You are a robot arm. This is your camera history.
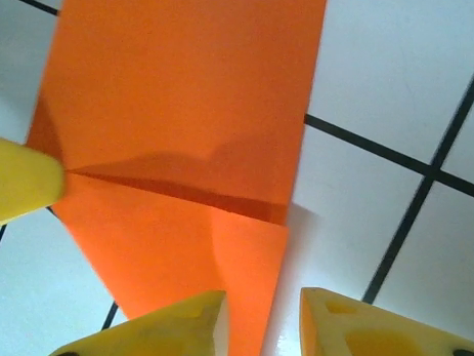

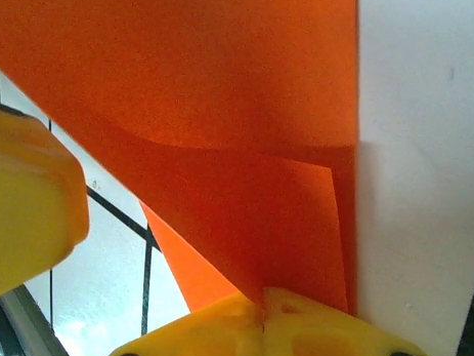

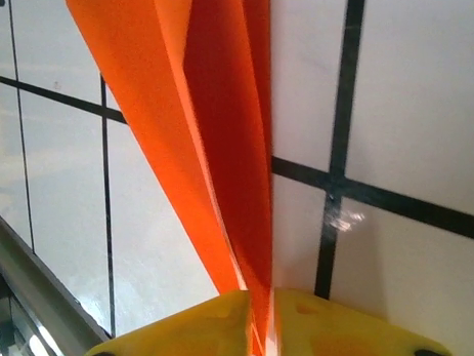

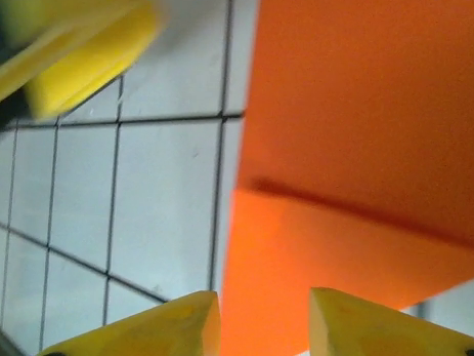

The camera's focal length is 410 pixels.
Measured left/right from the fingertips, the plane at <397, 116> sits 0.047 meters to the right.
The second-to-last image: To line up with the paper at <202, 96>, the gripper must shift left.
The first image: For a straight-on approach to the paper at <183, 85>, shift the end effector 0.033 meters to the left and 0.022 meters up.
